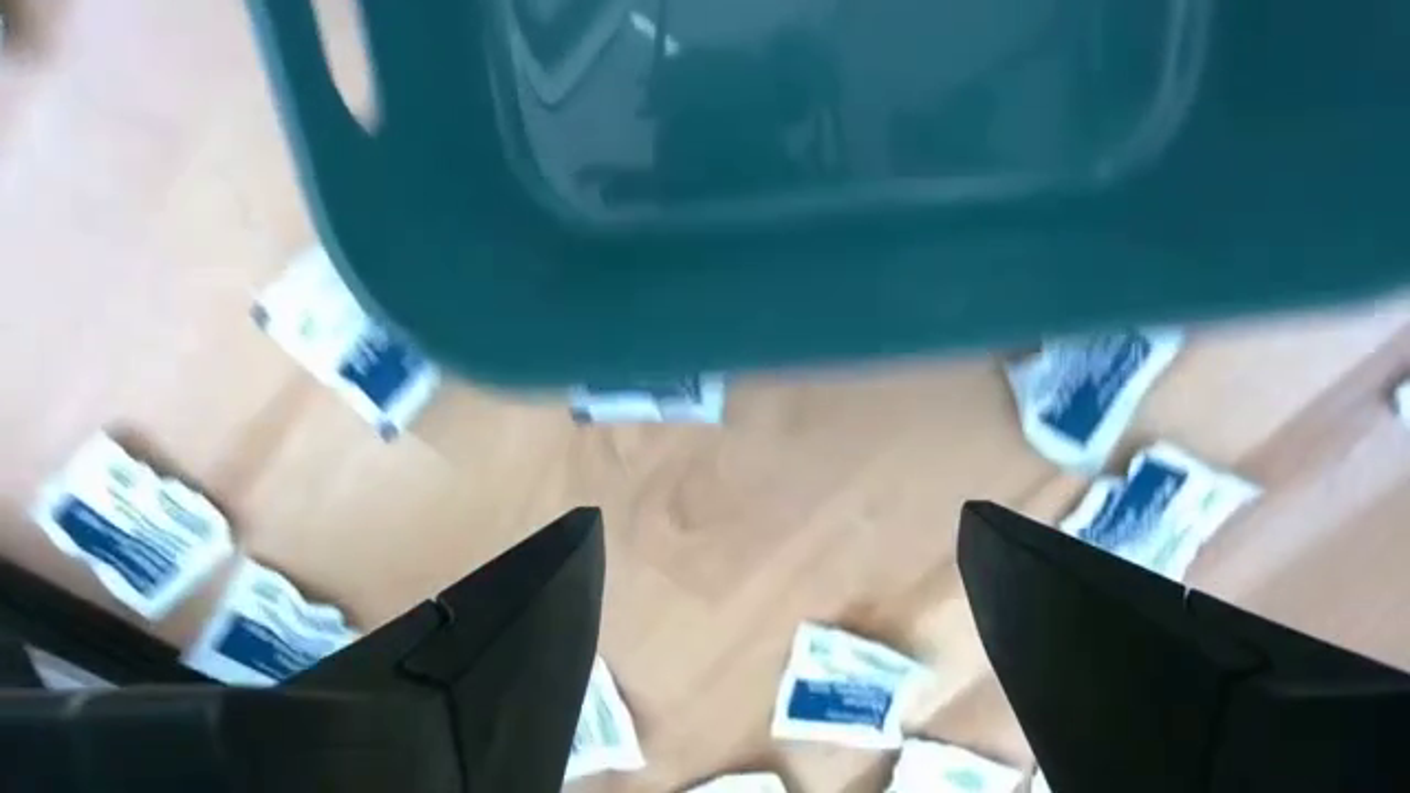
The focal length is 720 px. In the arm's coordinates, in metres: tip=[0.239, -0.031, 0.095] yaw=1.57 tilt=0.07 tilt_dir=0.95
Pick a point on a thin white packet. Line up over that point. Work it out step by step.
Thin white packet: at (1148, 516)
Going straight down, the gripper lands at: (726, 337)
Gap right in the image ≈ 0.136 m
Gap up in the image ≈ -0.062 m
Image right, in the arm's axes = (cos(yaw), sin(yaw)) = (cos(1.57), sin(1.57)) = (0.001, 1.000)
Image up, in the arm's axes = (-sin(yaw), cos(yaw)) = (-1.000, 0.001)
Move = gap right × image right + gap up × image up = 0.136 × (0.001, 1.000) + (-0.062) × (-1.000, 0.001) = (0.062, 0.136) m
New position = tip + move = (0.239, -0.031) + (0.062, 0.136) = (0.301, 0.105) m
Length of the move = √(0.062² + 0.136²) = 0.149 m
Lined up to begin with (within 0.02 m)? 0.149 ≥ 0.02, so no
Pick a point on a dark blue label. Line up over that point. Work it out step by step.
Dark blue label: at (825, 701)
Going straight down, the gripper lands at: (726, 337)
Gap right in the image ≈ 0.035 m
Gap up in the image ≈ -0.133 m
Image right, in the arm's axes = (cos(yaw), sin(yaw)) = (cos(1.57), sin(1.57)) = (0.001, 1.000)
Image up, in the arm's axes = (-sin(yaw), cos(yaw)) = (-1.000, 0.001)
Move = gap right × image right + gap up × image up = 0.035 × (0.001, 1.000) + (-0.133) × (-1.000, 0.001) = (0.133, 0.035) m
New position = tip + move = (0.239, -0.031) + (0.133, 0.035) = (0.372, 0.004) m
Length of the move = √(0.133² + 0.035²) = 0.138 m
Lined up to begin with (within 0.02 m)? 0.138 ≥ 0.02, so no
